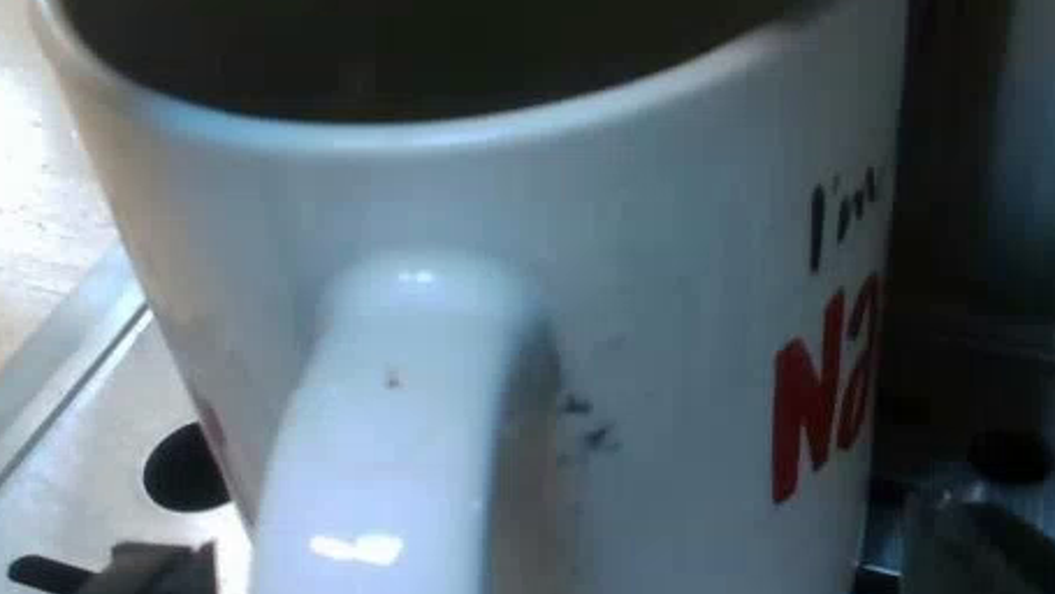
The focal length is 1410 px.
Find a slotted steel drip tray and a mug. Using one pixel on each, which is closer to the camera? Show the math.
Slotted steel drip tray: pixel (73, 460), depth ~ 21.9 cm
Mug: pixel (474, 358), depth ~ 10.5 cm
Depths: 10.5 < 21.9
Closer to the camera: mug
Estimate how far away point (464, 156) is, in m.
0.10
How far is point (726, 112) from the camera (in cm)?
11.0
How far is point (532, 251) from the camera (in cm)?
11.2
